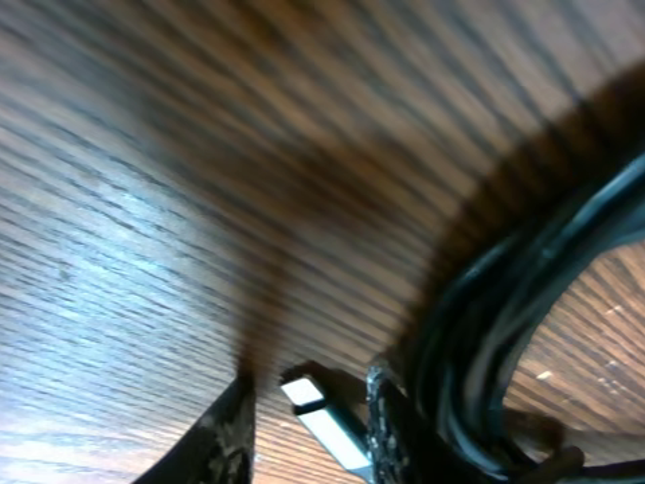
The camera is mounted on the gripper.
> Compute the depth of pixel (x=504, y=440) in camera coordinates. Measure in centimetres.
I'd say 11 centimetres.
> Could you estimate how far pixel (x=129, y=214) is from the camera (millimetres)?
Approximately 64 millimetres.
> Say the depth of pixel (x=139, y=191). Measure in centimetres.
About 6 centimetres.
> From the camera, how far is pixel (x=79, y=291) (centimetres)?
I'd say 7 centimetres.
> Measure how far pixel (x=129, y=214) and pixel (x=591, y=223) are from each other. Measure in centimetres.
Roughly 7 centimetres in a straight line.
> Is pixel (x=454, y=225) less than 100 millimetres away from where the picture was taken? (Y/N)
Y
